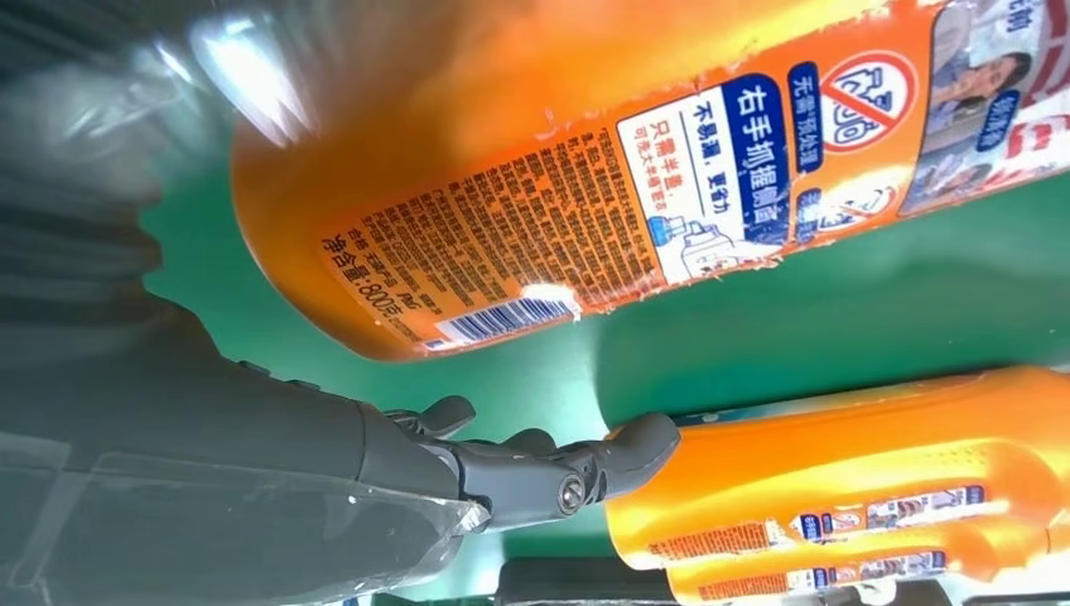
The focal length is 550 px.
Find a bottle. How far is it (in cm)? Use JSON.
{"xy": [923, 453], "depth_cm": 25.9}
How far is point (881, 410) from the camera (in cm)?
27.5
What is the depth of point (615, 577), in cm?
59.8
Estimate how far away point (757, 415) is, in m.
0.303
